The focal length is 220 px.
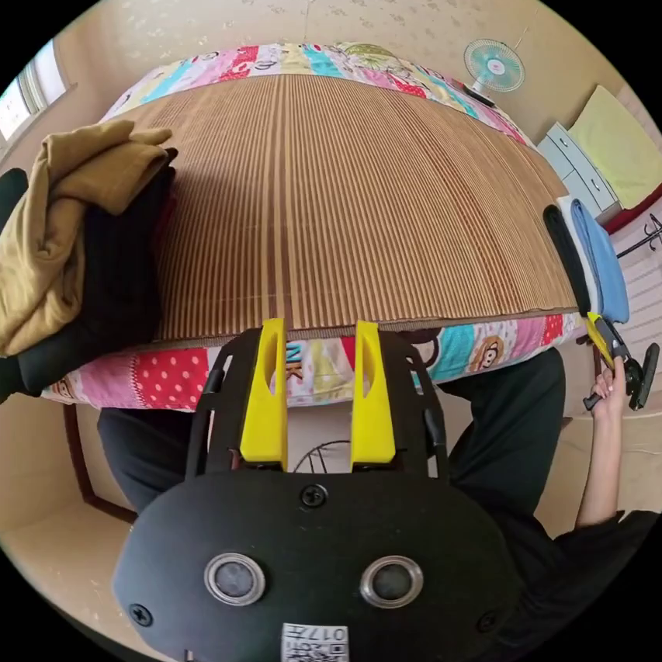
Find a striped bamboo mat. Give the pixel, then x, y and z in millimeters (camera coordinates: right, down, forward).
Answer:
(352, 194), at (31, -184, 263)

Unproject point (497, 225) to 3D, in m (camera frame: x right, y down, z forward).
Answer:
(0.306, -0.189, 0.306)

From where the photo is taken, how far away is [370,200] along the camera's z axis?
0.865 ft

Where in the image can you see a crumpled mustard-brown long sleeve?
(57, 233)

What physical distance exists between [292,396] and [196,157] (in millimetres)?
402

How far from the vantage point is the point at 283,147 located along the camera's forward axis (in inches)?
10.73

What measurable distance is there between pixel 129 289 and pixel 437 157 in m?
0.541

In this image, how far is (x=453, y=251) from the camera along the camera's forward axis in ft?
0.881

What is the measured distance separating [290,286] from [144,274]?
0.473ft

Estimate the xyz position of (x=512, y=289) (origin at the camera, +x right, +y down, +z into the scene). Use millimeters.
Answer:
(291, -63, 277)

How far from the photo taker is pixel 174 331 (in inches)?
7.69

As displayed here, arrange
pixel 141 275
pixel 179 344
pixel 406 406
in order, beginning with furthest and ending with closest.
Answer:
pixel 179 344
pixel 141 275
pixel 406 406

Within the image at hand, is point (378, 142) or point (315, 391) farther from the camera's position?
point (378, 142)

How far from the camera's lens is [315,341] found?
0.215 metres

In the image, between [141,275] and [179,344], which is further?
[179,344]

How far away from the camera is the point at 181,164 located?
244 mm

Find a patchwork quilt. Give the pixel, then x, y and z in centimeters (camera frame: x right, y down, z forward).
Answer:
[181, 376], at (-15.6, 4.9, 19.4)

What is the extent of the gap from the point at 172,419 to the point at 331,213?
334 mm

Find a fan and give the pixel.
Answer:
(494, 66)

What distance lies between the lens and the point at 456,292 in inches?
9.98

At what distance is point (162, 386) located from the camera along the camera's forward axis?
191mm
